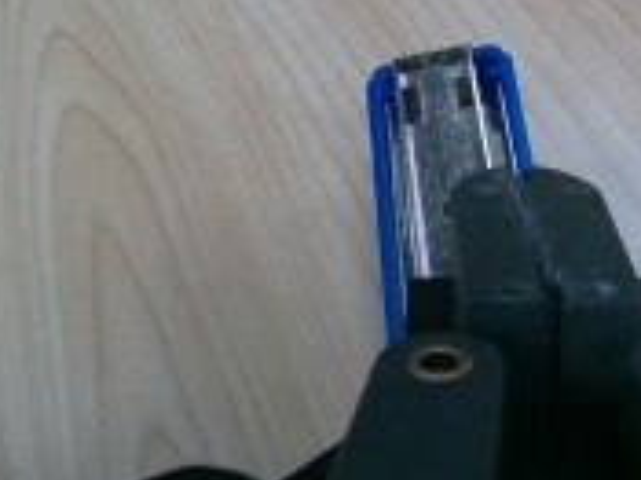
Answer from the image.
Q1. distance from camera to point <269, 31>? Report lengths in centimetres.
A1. 20.0

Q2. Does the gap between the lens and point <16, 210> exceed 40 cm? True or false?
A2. False.

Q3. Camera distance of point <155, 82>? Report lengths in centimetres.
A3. 20.2

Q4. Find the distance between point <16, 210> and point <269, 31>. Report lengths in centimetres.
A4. 7.2

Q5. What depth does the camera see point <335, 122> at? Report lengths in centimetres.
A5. 18.0

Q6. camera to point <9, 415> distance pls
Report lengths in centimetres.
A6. 16.8

